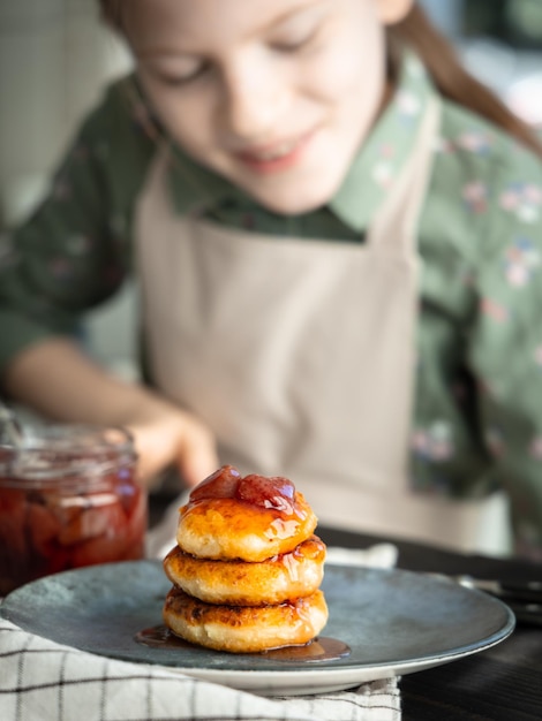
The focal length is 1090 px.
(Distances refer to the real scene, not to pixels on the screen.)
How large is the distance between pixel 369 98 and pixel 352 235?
0.51 feet

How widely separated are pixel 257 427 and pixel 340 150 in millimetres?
357

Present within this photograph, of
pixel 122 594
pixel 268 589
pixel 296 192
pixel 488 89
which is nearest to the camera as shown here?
pixel 268 589

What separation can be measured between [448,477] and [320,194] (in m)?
0.37

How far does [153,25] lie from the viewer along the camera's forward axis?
101 cm

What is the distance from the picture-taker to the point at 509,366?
116 centimetres

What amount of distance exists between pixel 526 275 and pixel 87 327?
82.3 inches

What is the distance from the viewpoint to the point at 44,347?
57.3 inches

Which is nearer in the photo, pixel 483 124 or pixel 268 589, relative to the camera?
pixel 268 589

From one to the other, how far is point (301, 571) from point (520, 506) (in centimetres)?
67

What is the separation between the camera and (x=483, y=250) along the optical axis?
1.19m

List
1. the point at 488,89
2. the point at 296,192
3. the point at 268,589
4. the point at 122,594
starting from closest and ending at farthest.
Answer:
the point at 268,589 < the point at 122,594 < the point at 296,192 < the point at 488,89

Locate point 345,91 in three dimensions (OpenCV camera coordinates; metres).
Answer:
(0.08, -0.27, 1.10)

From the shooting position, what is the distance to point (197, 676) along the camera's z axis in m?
0.52

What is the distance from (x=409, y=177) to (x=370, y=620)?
27.9 inches

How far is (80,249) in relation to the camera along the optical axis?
58.9 inches

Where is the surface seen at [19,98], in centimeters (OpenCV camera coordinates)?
(-88, -91, 377)

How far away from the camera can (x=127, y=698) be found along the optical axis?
50 centimetres

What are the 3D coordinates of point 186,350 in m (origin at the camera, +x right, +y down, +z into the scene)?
(-0.11, -0.01, 1.38)

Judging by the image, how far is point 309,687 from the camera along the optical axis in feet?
1.77

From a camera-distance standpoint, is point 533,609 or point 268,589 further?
point 533,609

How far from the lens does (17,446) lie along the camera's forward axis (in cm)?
80

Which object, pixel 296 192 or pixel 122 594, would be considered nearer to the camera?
pixel 122 594
